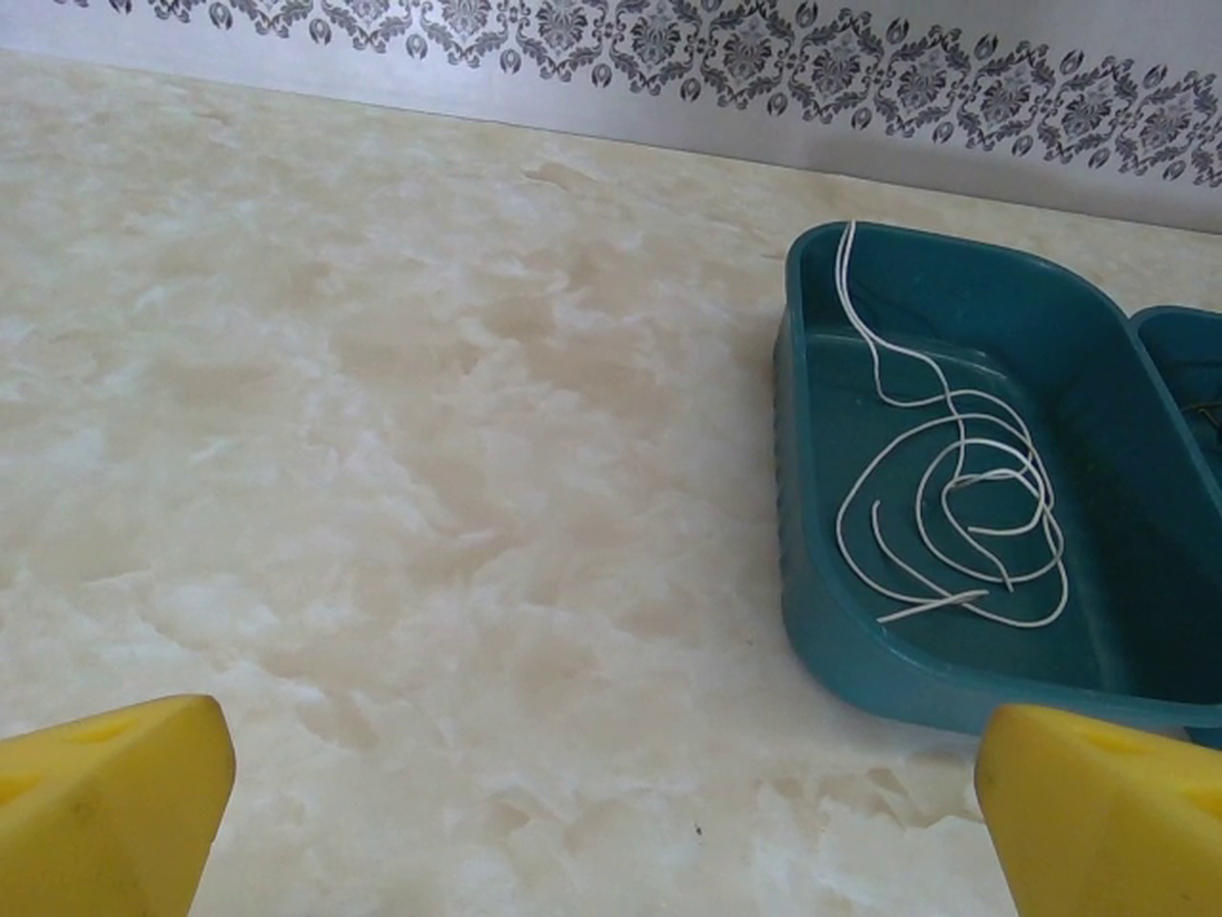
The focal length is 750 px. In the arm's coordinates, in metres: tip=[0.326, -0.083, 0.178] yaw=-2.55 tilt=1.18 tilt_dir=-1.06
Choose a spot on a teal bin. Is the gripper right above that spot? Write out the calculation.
Teal bin: at (1016, 325)
Spot straight below the gripper: below the picture
Gap right in the picture ≈ 0.240 m
Gap up in the picture ≈ 0.278 m
Picture right, in the arm's axes = (cos(yaw), sin(yaw)) = (cos(-2.55), sin(-2.55)) = (-0.830, -0.558)
Picture up, in the arm's axes = (-sin(yaw), cos(yaw)) = (0.558, -0.830)
Move = gap right * picture right + gap up * picture up = 0.240 * (-0.830, -0.558) + 0.278 * (0.558, -0.830) = (-0.044, -0.365) m
Goal = tip + move = (0.326, -0.083) + (-0.044, -0.365) = (0.282, -0.448) m
Distance to move = sqrt((-0.044)^2 + (-0.365)^2) = 0.368 m
Lined up (within 0.02 m)? 0.368 >= 0.02, so no
